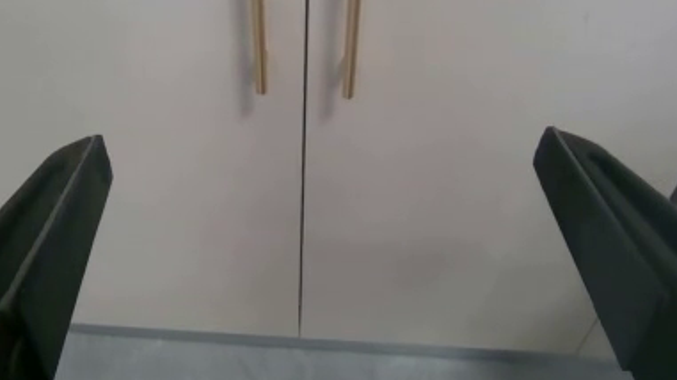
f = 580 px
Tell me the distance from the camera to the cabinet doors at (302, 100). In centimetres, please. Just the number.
54.5

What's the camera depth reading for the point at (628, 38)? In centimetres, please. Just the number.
51.0

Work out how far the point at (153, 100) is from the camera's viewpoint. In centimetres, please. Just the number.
54.1

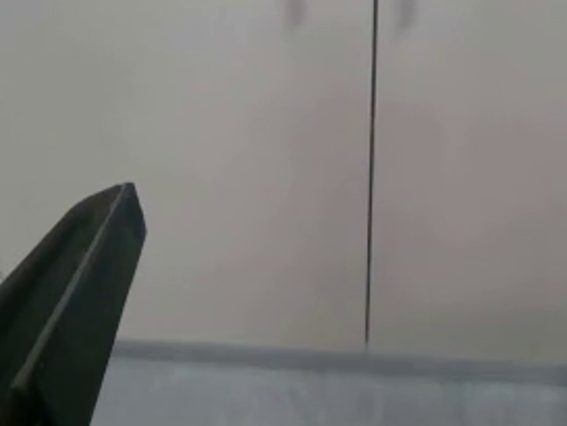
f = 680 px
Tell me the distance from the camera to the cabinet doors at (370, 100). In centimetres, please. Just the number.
52.8

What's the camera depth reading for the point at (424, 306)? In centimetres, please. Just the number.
68.9

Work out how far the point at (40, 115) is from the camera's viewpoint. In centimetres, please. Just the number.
58.2

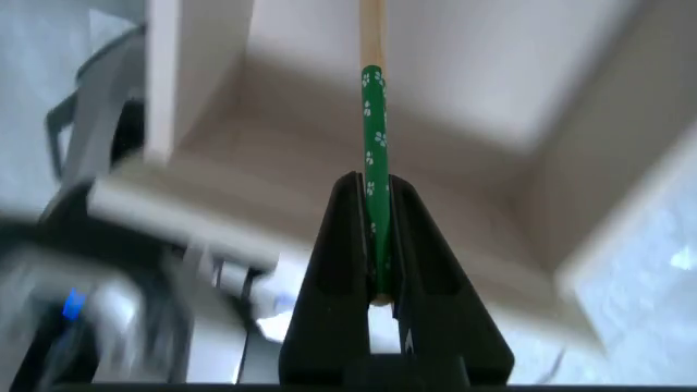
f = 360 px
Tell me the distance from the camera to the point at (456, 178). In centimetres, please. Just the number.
40.3

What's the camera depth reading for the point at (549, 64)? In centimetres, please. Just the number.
35.1

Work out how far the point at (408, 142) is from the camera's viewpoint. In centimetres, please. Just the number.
39.2

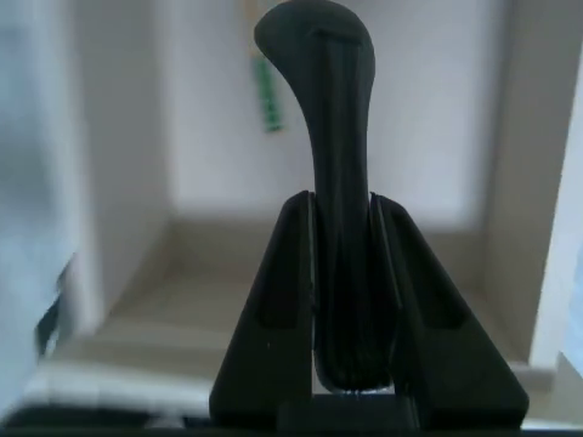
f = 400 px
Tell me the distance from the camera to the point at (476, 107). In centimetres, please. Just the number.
37.1

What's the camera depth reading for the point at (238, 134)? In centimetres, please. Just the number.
41.5

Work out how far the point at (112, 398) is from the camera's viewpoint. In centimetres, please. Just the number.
30.2

